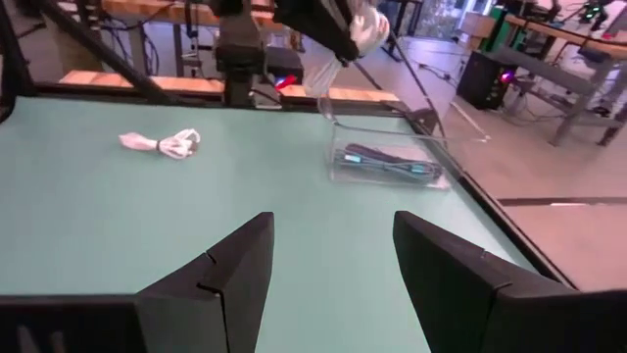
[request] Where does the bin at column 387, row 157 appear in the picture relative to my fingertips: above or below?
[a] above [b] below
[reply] [a] above
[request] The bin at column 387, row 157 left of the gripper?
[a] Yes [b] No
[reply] [b] No
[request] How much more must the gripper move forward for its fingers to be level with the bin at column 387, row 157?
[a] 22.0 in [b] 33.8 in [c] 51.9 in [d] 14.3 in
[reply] [d] 14.3 in
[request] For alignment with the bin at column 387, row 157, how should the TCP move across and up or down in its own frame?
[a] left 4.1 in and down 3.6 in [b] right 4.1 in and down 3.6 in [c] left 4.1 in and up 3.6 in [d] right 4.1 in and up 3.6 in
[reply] [b] right 4.1 in and down 3.6 in
